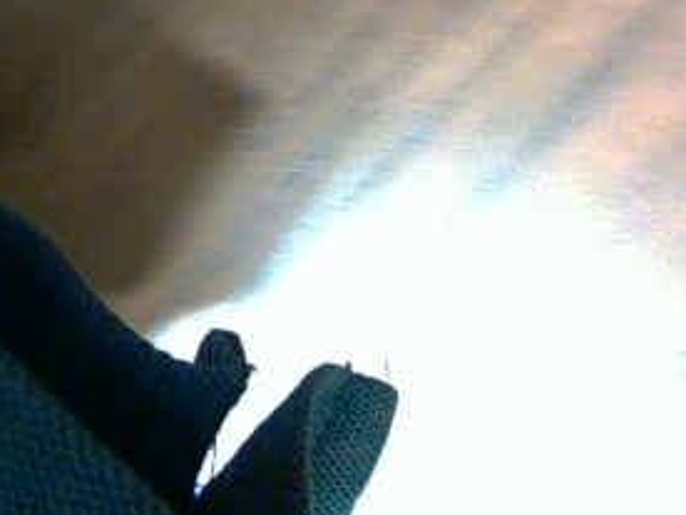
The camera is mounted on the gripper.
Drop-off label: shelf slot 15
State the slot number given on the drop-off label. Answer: Slot 15
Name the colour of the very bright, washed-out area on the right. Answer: White
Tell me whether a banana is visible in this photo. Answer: No, there is no banana in view.
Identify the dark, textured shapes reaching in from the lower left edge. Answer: They look like the gripper's own fingers, with a textured covering.
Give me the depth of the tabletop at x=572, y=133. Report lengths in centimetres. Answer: That's 13.6 centimeters.
